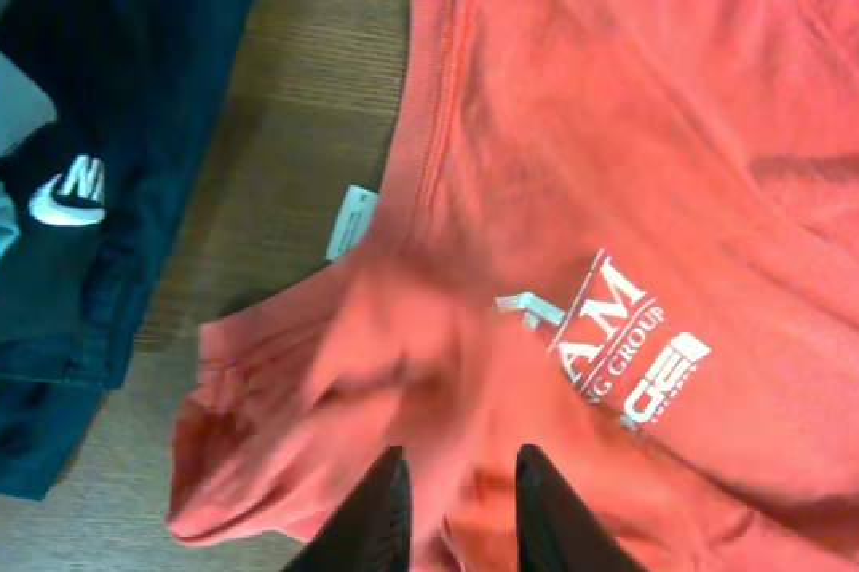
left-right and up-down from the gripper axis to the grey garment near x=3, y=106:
Left 0.123 m / up 0.055 m
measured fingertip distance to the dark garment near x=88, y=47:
0.177 m
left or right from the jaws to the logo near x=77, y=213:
Left
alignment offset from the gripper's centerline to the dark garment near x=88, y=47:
Left 0.120 m / up 0.069 m
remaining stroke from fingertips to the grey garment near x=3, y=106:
0.073 m
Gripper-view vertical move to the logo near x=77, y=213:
Up
